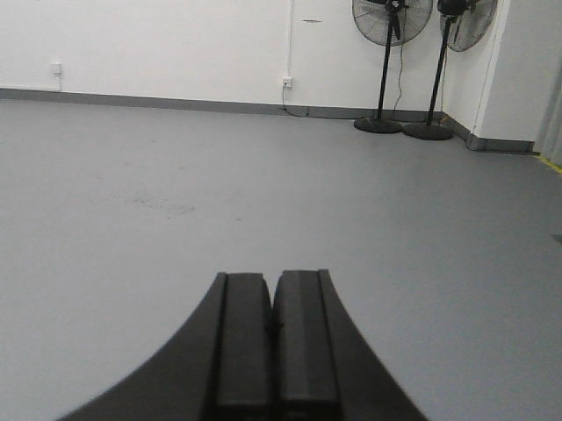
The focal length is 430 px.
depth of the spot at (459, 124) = 3.30 m.
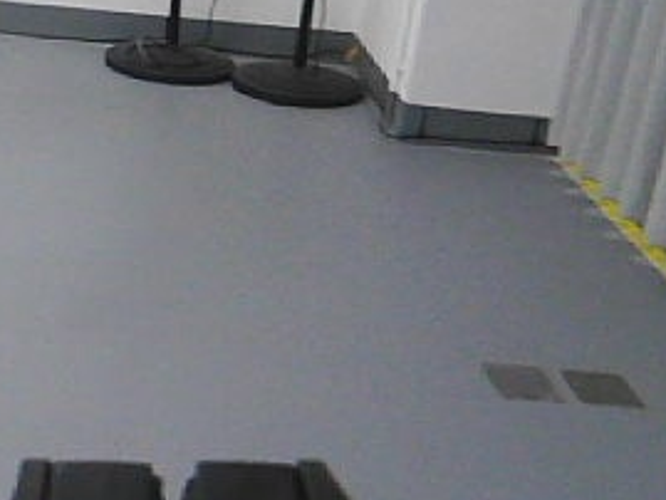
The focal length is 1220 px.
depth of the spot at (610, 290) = 2.54 m.
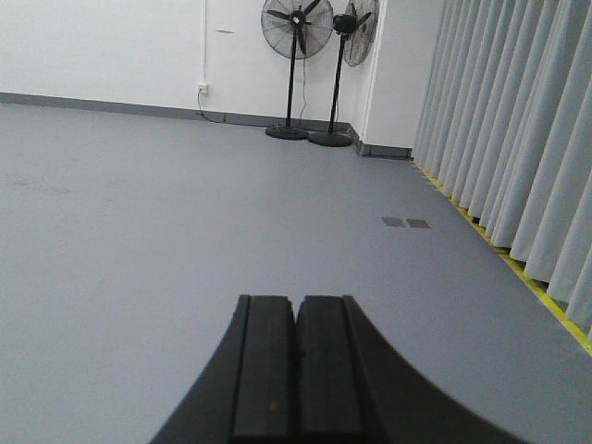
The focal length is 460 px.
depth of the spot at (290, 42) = 3.91 m.
